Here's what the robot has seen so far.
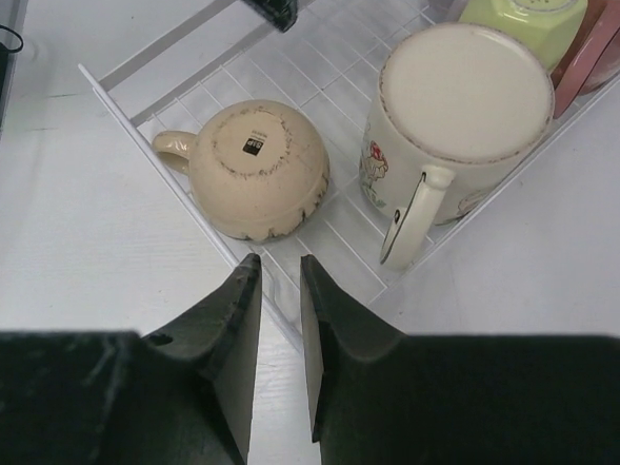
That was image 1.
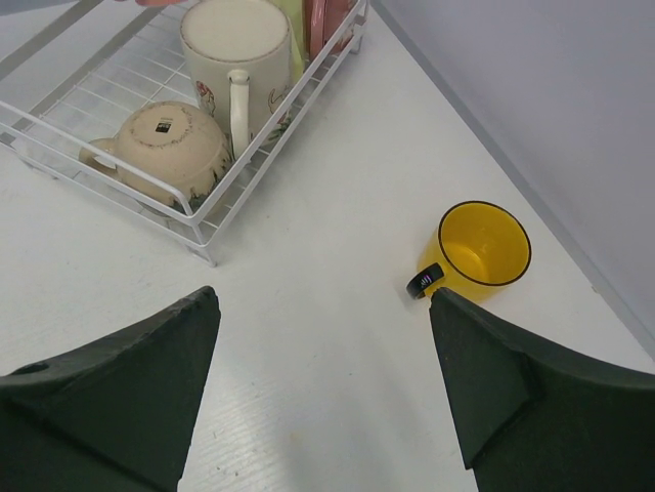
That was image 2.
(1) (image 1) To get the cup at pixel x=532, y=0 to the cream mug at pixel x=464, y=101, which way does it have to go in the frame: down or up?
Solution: down
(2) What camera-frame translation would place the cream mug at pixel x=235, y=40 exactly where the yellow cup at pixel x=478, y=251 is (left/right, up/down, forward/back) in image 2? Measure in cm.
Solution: right 24.9 cm, then down 19.1 cm, then forward 8.4 cm
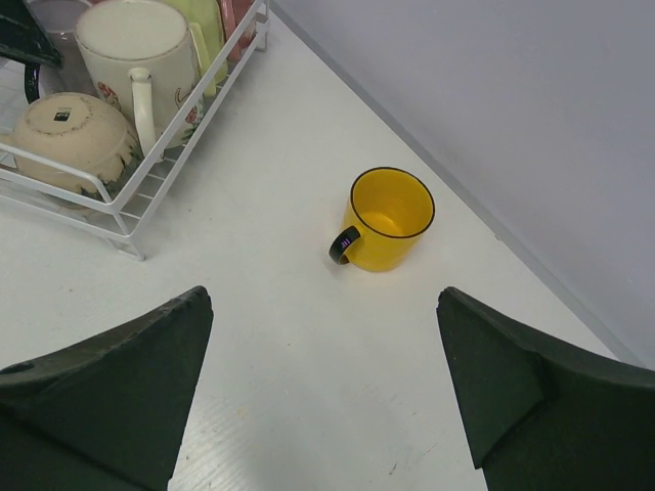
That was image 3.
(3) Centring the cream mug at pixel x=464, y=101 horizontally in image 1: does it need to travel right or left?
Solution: left
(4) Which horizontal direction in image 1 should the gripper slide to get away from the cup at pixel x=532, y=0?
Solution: left
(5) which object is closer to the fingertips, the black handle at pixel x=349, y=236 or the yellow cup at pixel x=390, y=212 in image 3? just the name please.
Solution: the black handle
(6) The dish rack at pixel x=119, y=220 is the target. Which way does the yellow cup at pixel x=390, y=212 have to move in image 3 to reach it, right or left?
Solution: left
